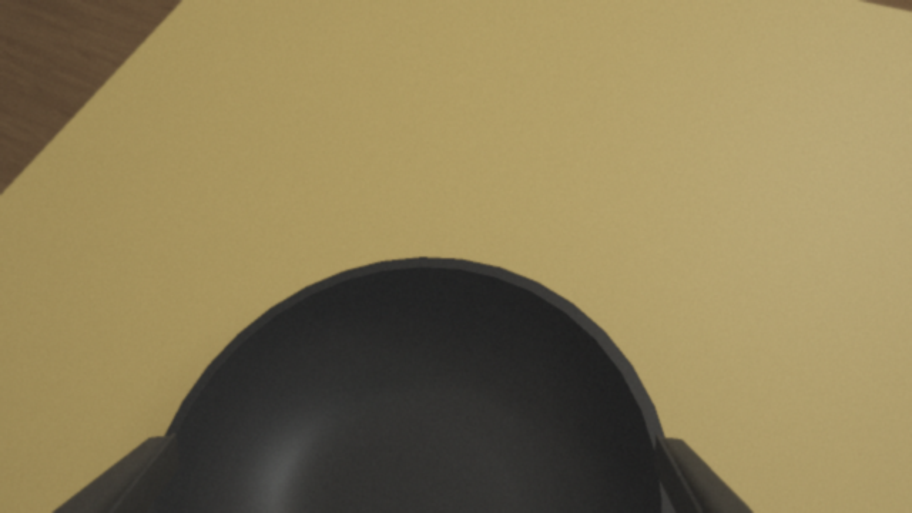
Prompt: left shift needed to align gripper with point [49, 391]? (yes/no)
Response: yes

Prompt: In a straight line, how far is the bowl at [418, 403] from the fingertips? Tell me briefly.
Response: 7.9 cm away.

Prompt: Where does point [693, 230] sit laterally compared with the fingertips? Tell me briefly.
Response: Close to 7.2 cm right.

Prompt: How far must I translate sideways so my jaws align with point [835, 389]? Tell me briefly.
Response: Probably 9.8 cm right.

Prompt: Ignoring left-right and up-down, how far ahead of the fingers along the gripper's axis is point [693, 230]? Tell me briefly.
Response: 10.1 cm in the pointing direction.

